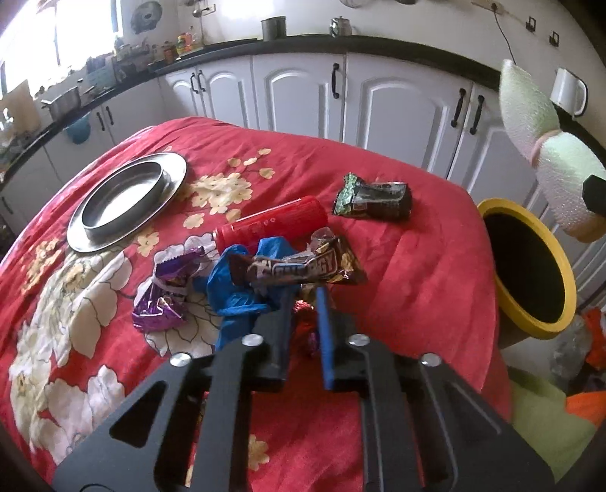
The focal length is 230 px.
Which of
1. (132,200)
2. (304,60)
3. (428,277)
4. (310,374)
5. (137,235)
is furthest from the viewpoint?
(304,60)

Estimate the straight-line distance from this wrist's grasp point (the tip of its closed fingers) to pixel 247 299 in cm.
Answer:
3.4

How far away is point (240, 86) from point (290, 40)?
1.153 ft

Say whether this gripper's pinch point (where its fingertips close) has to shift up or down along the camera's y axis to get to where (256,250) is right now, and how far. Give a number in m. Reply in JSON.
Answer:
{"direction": "up", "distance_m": 0.027}

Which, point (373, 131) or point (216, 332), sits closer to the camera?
point (216, 332)

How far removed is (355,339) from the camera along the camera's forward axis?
8.0 cm

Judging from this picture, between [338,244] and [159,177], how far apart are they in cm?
22.8

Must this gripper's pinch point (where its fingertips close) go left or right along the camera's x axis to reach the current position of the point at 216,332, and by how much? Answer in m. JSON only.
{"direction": "left", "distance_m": 0.058}

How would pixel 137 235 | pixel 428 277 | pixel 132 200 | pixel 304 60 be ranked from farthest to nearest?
pixel 304 60 → pixel 132 200 → pixel 137 235 → pixel 428 277

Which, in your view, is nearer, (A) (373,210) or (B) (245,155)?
(A) (373,210)

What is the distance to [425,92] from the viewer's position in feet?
1.66

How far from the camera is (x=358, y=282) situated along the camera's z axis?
0.441ft

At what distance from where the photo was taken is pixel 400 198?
20.5cm

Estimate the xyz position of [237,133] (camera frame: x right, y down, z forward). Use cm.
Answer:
(-10.4, -17.1, 33.2)

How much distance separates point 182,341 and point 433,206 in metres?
0.26

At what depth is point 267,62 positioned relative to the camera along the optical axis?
687 millimetres

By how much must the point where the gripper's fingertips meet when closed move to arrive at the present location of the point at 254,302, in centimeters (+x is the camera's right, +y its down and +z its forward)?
(-2.9, 0.3, 0.7)

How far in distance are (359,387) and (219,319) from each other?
11.2cm

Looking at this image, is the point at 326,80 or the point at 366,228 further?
the point at 326,80

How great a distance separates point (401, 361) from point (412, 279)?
0.11 m

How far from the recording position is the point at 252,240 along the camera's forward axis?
17.3cm

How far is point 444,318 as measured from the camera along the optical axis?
0.464ft

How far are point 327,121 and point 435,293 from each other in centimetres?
76.7

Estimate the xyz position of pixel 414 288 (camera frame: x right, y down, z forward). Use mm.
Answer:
(85, 37, 161)

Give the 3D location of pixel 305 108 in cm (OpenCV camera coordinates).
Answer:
(1.1, -49.2, 76.6)

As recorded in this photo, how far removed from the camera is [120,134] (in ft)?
3.19

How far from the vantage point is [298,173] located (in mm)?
254
